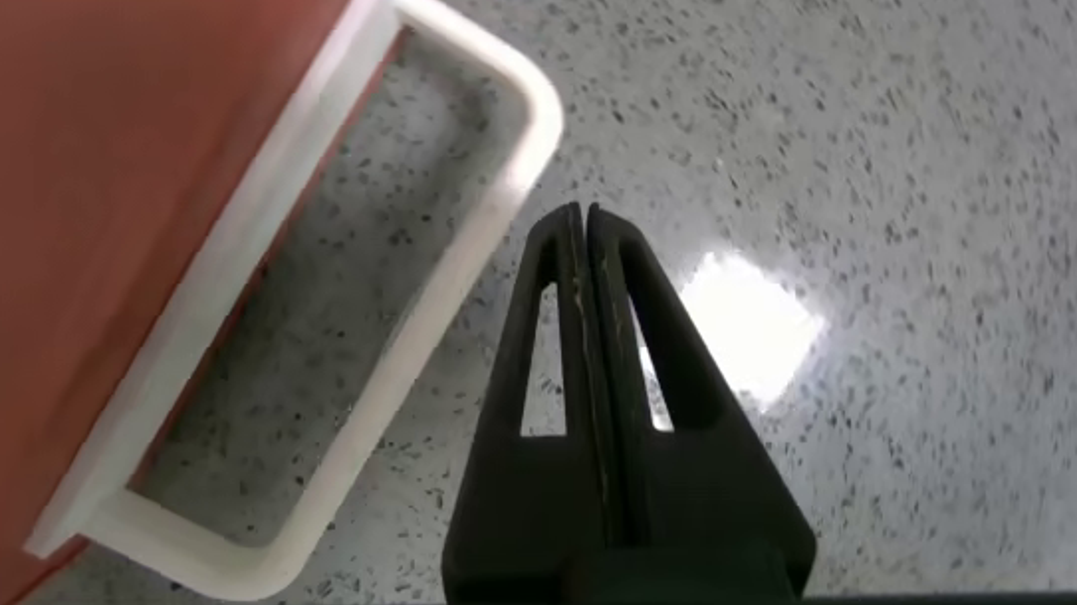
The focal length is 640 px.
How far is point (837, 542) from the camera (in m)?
0.211
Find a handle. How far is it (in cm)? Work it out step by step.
Pixel: (94, 508)
Endpoints: (155, 568), (481, 28)
Size in pixels = sqrt((481 - 155)^2 + (568 - 28)^2) = 631 px
Actual size: about 14.7 cm
Distance from the camera = focal length * actual size / size in pixels = 640 * 14.7 / 631 = 14.9 cm
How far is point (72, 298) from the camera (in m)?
0.111
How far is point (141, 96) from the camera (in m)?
0.112
